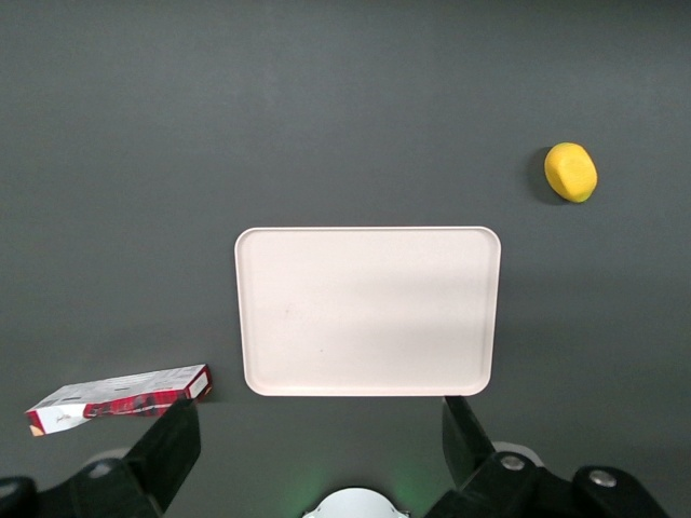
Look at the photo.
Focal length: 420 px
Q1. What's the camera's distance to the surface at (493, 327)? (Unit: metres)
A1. I'd estimate 0.623 metres.

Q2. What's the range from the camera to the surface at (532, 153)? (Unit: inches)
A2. Close to 22.4 inches.

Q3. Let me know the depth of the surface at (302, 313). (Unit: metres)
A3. Somewhere near 0.627 metres.

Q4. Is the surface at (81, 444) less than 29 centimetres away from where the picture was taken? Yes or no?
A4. no

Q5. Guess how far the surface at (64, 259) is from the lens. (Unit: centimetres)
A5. Roughly 61.4 centimetres.

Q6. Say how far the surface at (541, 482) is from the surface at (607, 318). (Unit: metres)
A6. It comes to 0.626 metres.

